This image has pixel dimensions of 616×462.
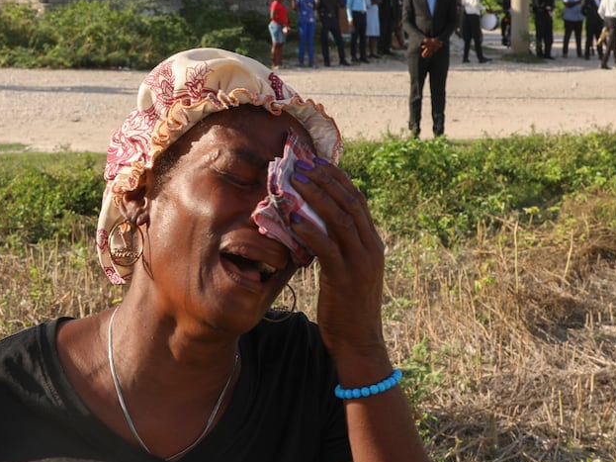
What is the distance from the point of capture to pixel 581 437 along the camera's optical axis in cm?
448

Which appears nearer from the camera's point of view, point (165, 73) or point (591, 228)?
point (165, 73)

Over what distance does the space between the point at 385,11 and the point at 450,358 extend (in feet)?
64.6

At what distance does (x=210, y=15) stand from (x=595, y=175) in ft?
56.2

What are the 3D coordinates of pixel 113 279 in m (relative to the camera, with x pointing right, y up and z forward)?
(-0.31, -0.08, 2.09)

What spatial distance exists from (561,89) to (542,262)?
503 inches

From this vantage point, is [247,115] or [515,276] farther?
[515,276]

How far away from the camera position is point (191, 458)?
1.87 meters

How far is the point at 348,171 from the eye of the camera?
876 cm

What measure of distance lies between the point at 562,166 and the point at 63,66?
42.4 feet

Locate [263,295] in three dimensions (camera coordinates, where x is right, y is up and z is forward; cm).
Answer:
(-6, -8, 175)

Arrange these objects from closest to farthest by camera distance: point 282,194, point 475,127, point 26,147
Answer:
point 282,194 < point 26,147 < point 475,127

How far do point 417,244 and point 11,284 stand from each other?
2.19 m

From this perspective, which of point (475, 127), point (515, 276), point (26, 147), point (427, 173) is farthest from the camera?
point (475, 127)

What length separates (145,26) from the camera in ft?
71.0

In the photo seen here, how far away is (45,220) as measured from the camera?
7.00m

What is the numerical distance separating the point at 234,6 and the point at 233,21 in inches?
47.8

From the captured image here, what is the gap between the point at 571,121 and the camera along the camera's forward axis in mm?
13778

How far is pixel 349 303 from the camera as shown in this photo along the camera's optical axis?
67.6 inches

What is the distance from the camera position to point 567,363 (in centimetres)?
523

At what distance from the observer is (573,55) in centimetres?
2717

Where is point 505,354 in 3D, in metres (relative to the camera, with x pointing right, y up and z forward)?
(0.76, -0.47, 5.17)

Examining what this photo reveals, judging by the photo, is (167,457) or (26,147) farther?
(26,147)
